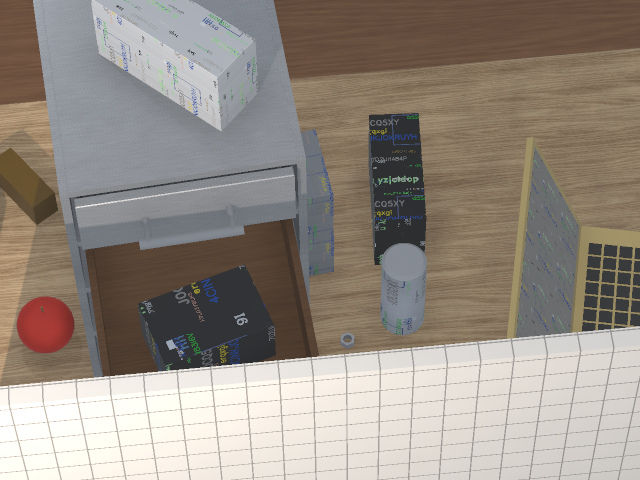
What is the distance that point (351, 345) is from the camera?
2846 millimetres

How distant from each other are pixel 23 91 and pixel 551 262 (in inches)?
63.65

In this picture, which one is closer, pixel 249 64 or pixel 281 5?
pixel 249 64

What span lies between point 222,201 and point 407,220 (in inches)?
17.30

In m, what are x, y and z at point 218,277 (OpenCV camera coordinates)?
(-0.107, 0.040, 2.483)

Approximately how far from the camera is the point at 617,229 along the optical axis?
2.921 m

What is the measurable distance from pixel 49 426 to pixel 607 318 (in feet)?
2.947

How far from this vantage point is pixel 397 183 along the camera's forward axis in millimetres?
2850

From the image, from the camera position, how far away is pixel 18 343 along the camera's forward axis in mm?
2857

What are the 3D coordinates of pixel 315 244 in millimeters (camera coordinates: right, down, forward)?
(-5, 5, 2843)

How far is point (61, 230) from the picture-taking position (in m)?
2.943

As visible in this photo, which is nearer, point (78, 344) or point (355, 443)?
point (355, 443)

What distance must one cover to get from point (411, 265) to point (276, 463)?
0.515 m

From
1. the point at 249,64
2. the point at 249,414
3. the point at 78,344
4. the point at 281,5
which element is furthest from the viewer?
the point at 281,5

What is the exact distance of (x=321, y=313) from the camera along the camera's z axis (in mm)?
2875

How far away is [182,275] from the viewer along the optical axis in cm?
256.1

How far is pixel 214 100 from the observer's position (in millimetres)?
2396
